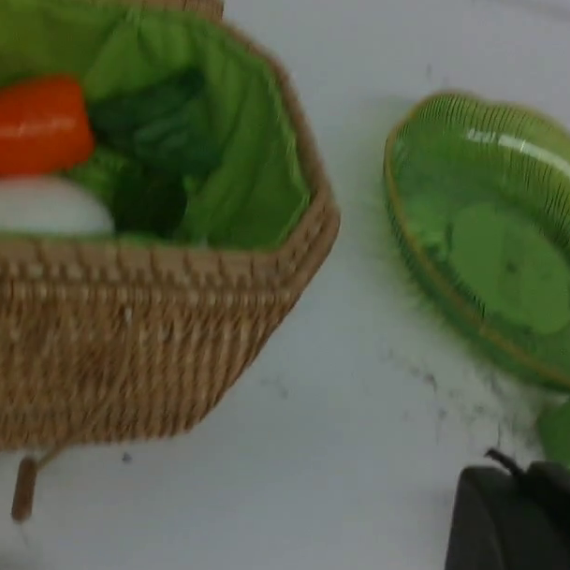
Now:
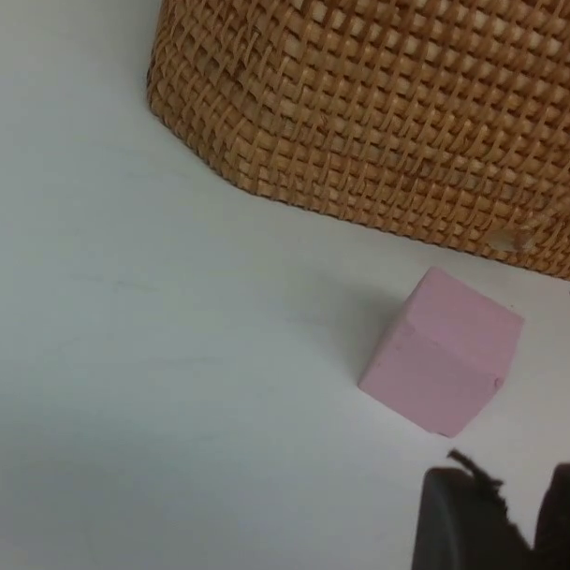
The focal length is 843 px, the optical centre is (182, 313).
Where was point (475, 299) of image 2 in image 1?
out of view
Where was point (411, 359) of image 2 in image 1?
out of view
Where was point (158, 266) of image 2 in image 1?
out of view
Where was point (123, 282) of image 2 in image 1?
out of view
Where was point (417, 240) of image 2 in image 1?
out of view
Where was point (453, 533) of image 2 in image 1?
on the gripper
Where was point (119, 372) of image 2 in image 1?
out of view
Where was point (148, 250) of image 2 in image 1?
out of view
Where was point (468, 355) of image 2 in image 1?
out of view
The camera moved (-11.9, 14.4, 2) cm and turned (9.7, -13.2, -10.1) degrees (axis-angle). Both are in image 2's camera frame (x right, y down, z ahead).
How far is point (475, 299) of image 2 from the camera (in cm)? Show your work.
Match in image 1: out of view, so can't triangulate
Depth by eye ≈ 26.8 cm
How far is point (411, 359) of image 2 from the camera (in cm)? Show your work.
Match in image 1: out of view, so can't triangulate
Depth by eye ≈ 25.8 cm
